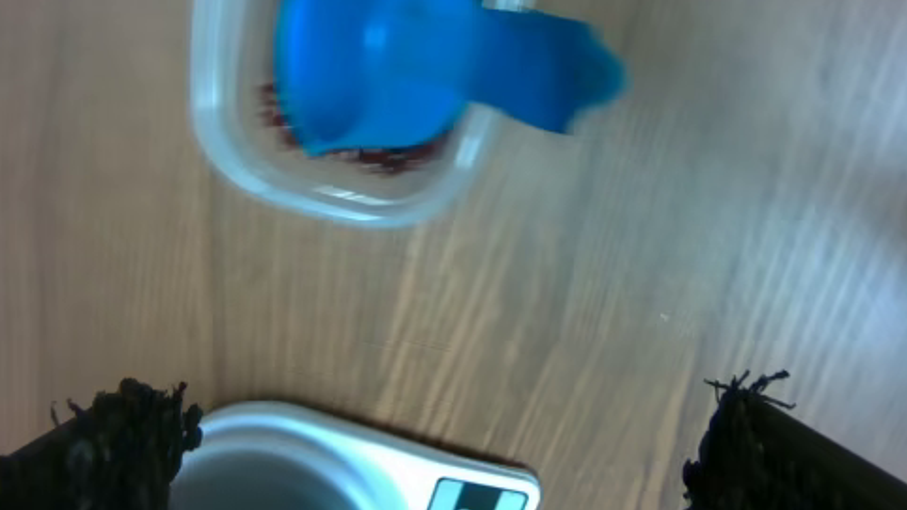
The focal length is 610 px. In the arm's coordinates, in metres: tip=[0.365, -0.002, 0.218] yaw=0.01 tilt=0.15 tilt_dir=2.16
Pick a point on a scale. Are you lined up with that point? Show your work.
Scale: pixel (292, 473)
Going straight down, the gripper lands at: (483, 165)
Error right in the image ~ -0.097 m
Error up in the image ~ -0.175 m
Image right, in the arm's axes = (cos(yaw), sin(yaw)) = (cos(0.01), sin(0.01)) = (1.000, 0.010)
Image up, in the arm's axes = (-sin(yaw), cos(yaw)) = (-0.010, 1.000)
Move = error right * image right + error up * image up = -0.097 * (1.000, 0.010) + (-0.175) * (-0.010, 1.000) = (-0.095, -0.176) m
Goal = tip + move = (0.365, -0.002) + (-0.095, -0.176) = (0.270, -0.178) m
Distance to move = sqrt((-0.095)**2 + (-0.176)**2) = 0.200 m
Lined up (within 0.02 m)? 0.200 >= 0.02, so no
